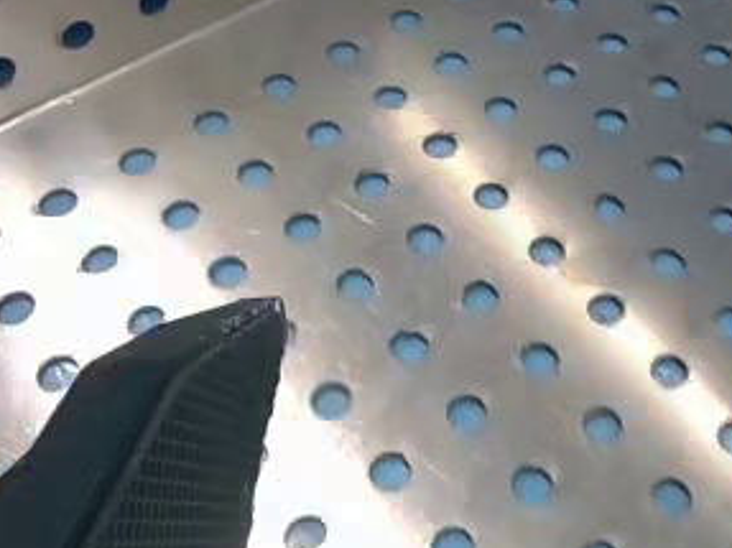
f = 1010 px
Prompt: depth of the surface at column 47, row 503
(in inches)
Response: Around 2.7 inches.

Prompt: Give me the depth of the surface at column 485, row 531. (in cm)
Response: Around 16.5 centimeters.

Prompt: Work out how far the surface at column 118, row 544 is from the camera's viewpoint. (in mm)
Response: Around 68 millimeters.

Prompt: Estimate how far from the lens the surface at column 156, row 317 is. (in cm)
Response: Around 18.9 centimeters.

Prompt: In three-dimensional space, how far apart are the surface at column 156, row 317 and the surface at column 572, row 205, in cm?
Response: Around 8.3 centimeters.

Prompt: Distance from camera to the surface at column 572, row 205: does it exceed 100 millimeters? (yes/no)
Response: Yes.

